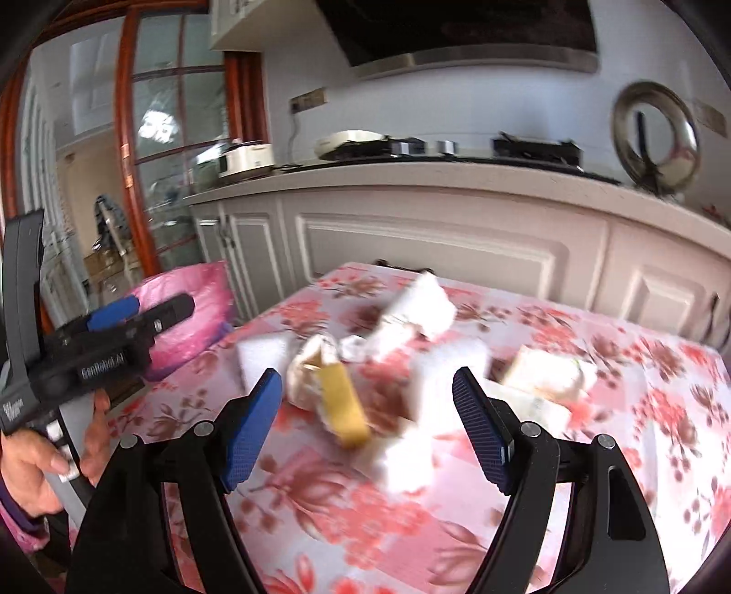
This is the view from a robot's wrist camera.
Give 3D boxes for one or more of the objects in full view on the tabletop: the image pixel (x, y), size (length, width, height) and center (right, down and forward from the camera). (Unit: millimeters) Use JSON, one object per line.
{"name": "crumpled white tissue", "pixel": [403, 463], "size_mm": [64, 55, 54], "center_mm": [28, 117, 183]}

